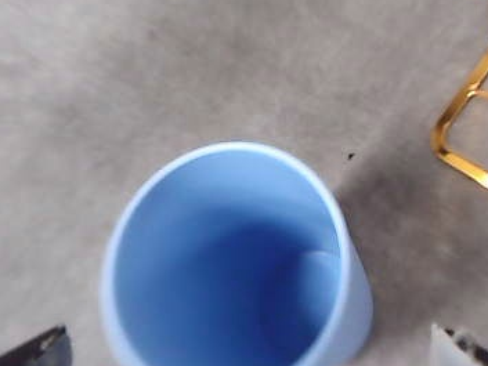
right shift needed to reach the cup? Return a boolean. false
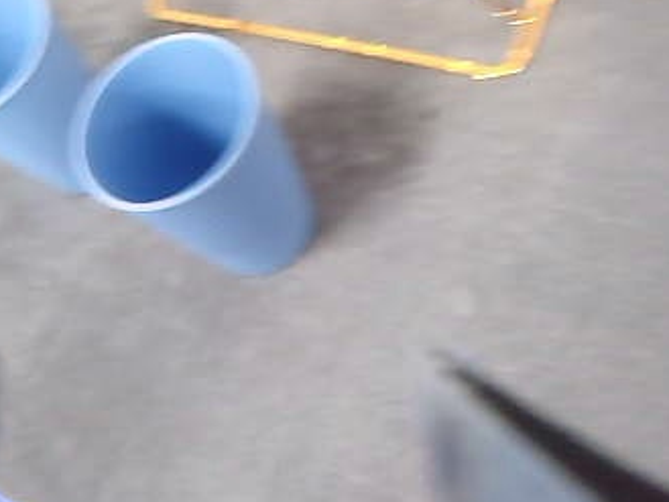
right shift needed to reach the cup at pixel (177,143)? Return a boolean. false
